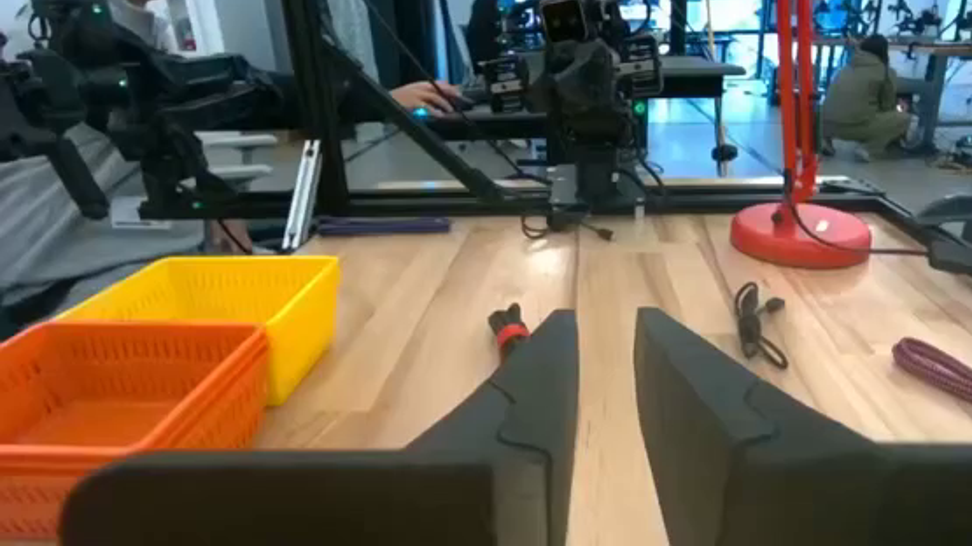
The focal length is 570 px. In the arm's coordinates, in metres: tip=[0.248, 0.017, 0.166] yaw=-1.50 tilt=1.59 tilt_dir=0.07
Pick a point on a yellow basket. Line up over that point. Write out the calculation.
Yellow basket: at (270, 291)
Where the gripper would land: below the image
Gap right in the image: about -0.247 m
Gap up in the image: about 0.321 m
Image right, in the arm's axes = (cos(yaw), sin(yaw)) = (cos(-1.50), sin(-1.50)) = (0.071, -0.997)
Image up, in the arm's axes = (-sin(yaw), cos(yaw)) = (0.997, 0.071)
Move = gap right * image right + gap up * image up = -0.247 * (0.071, -0.997) + 0.321 * (0.997, 0.071) = (0.302, 0.269) m
Target = tip + move = (0.248, 0.017) + (0.302, 0.269) = (0.550, 0.286) m
Length of the move = sqrt(0.302^2 + 0.269^2) = 0.404 m
Lined up before the move (within 0.02 m)? 0.404 >= 0.02, so no
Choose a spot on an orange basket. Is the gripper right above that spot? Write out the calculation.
Orange basket: at (118, 389)
Where the gripper would land: below the image
Gap right in the image: about -0.303 m
Gap up in the image: about 0.218 m
Image right, in the arm's axes = (cos(yaw), sin(yaw)) = (cos(-1.50), sin(-1.50)) = (0.071, -0.997)
Image up, in the arm's axes = (-sin(yaw), cos(yaw)) = (0.997, 0.071)
Move = gap right * image right + gap up * image up = -0.303 * (0.071, -0.997) + 0.218 * (0.997, 0.071) = (0.196, 0.318) m
Target = tip + move = (0.248, 0.017) + (0.196, 0.318) = (0.444, 0.335) m
Length of the move = sqrt(0.196^2 + 0.318^2) = 0.374 m
Lined up (within 0.02 m)? 0.374 >= 0.02, so no
